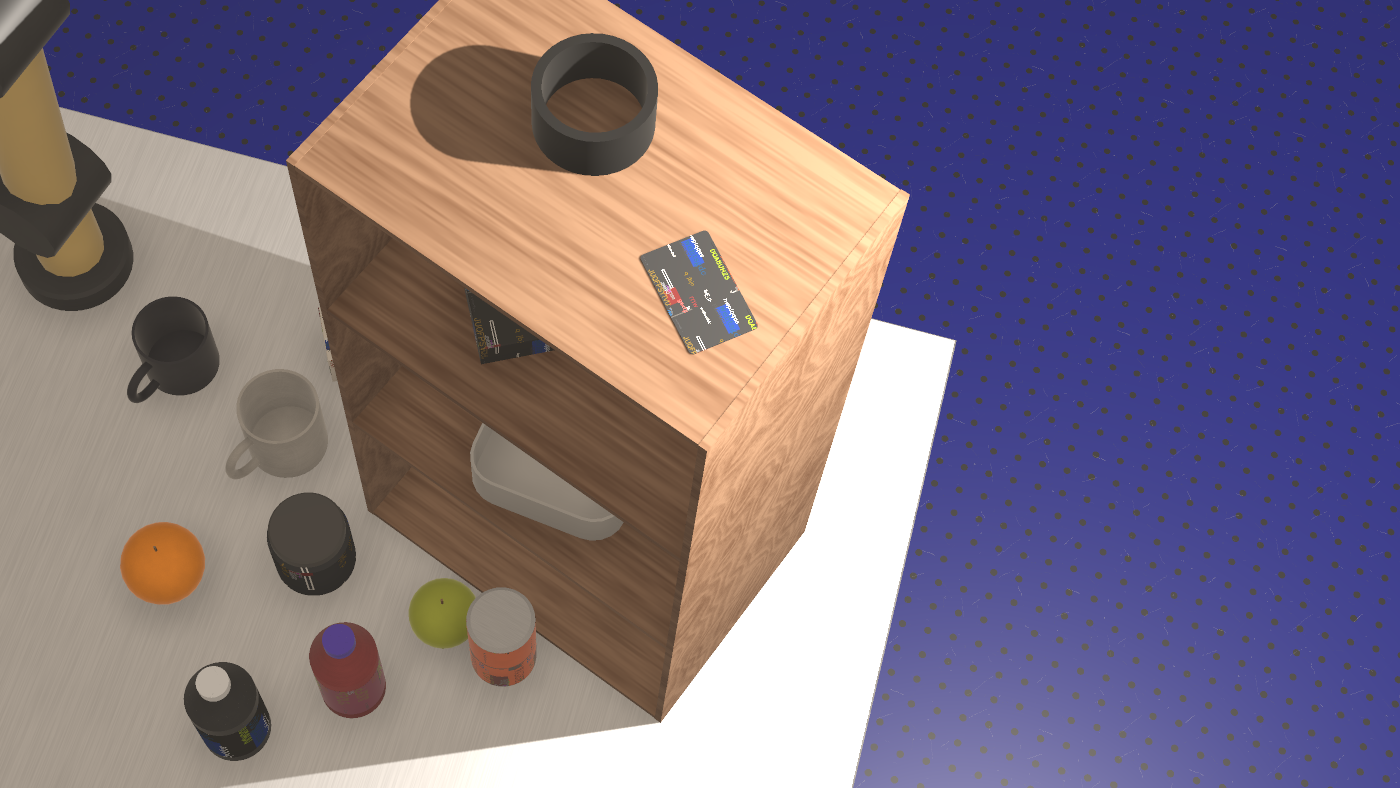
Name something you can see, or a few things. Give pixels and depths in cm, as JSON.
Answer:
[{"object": "mug", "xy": [173, 349], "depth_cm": 221.3}, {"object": "bottle", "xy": [348, 669], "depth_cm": 195.6}]

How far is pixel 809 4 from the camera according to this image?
130.07 inches

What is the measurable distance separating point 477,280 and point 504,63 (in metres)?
0.18

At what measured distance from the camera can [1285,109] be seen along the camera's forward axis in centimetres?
327.9

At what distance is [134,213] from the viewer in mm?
2280

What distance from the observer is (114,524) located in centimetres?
213.4

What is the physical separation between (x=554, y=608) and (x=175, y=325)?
51.0 cm

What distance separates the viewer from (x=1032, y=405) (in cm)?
304.2

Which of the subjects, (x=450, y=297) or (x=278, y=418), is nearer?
(x=450, y=297)

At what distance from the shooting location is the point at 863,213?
1519 millimetres

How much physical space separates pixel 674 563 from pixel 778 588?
0.28 meters

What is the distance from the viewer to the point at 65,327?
2220 millimetres

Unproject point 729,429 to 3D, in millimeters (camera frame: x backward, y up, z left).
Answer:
(-1459, -25, -21)

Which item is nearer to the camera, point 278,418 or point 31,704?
point 31,704

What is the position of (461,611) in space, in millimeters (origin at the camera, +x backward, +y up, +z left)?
(-2057, -215, 235)

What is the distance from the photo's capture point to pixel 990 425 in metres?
3.02

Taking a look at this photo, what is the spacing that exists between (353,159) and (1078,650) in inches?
65.79

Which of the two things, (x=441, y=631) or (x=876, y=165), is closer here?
(x=441, y=631)
